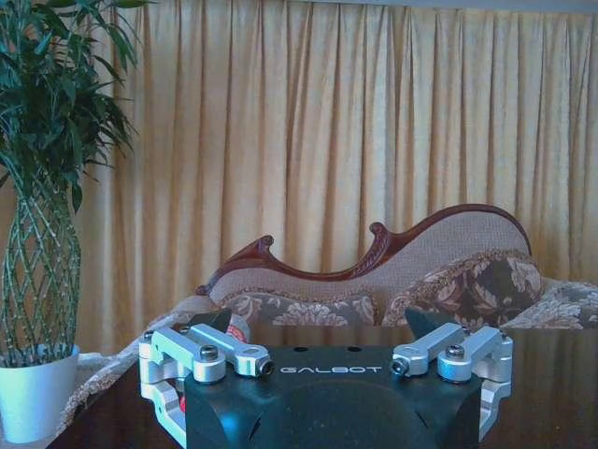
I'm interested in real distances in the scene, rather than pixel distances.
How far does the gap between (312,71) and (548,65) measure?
5.193 ft

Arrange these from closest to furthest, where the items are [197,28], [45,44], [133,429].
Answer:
[133,429]
[45,44]
[197,28]

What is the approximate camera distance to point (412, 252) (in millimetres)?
1848

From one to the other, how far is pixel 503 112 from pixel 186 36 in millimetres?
2102

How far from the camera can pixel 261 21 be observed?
2313 mm

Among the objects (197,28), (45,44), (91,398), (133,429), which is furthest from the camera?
(197,28)

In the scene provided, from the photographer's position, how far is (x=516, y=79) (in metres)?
2.42

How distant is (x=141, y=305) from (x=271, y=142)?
1311 mm

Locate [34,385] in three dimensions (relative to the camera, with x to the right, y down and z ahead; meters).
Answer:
(-1.153, 0.678, 1.579)

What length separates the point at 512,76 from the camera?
241.1cm

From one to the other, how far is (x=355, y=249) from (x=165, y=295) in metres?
1.26

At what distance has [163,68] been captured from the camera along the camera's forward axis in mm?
2293

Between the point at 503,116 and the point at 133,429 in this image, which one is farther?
the point at 503,116

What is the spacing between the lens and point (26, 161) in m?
1.58

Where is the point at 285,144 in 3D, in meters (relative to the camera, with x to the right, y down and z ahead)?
(-0.096, -0.532, 2.322)

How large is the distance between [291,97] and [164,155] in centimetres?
87.8

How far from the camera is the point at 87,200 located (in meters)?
2.30

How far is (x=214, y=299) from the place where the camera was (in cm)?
174.5

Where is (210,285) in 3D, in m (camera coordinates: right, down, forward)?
(-0.440, 0.277, 1.801)

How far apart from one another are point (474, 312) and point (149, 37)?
94.39 inches

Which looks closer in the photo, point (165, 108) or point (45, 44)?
point (45, 44)

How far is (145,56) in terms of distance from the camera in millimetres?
2283

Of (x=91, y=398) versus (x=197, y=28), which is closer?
(x=91, y=398)
